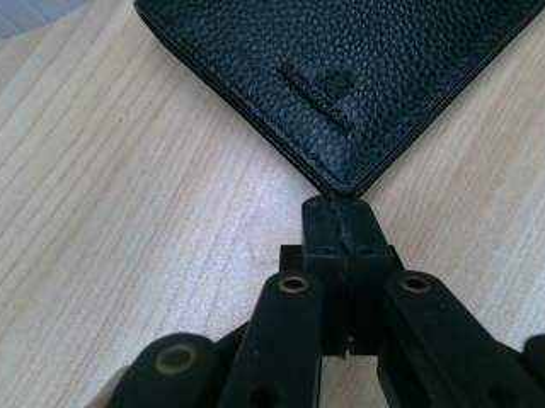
Question: Taking depth into account, what's the distance between the spot at pixel (135, 191) and the spot at pixel (34, 262)?
Answer: It's about 4.0cm.

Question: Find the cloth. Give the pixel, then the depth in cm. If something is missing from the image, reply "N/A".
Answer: N/A

Question: I'm checking: the spot at pixel (367, 34) further than 20cm from the camera?
Answer: no

Question: Any wallet in view?
Answer: yes

